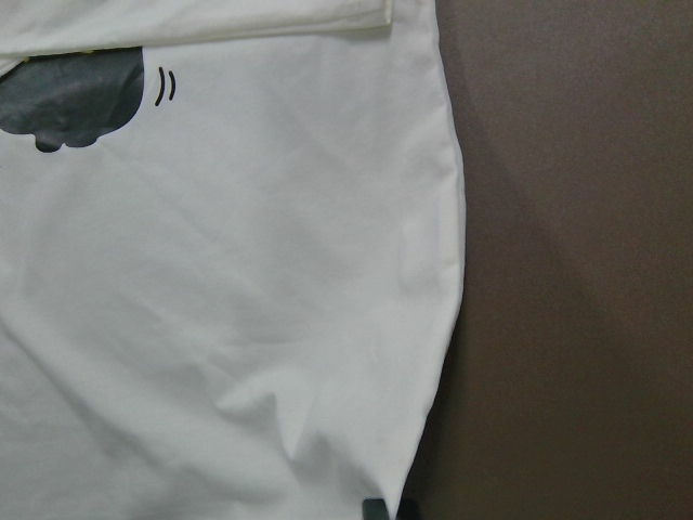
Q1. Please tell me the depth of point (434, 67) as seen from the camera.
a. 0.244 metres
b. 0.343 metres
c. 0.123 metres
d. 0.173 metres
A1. a. 0.244 metres

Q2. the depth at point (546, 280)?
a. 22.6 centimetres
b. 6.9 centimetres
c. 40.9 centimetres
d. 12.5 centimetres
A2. a. 22.6 centimetres

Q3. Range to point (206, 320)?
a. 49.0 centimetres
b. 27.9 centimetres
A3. b. 27.9 centimetres

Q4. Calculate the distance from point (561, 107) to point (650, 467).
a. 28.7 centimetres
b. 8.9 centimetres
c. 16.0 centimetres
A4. c. 16.0 centimetres

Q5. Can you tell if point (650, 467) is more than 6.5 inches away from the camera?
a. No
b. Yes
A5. b. Yes

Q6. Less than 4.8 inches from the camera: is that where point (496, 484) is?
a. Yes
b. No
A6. b. No

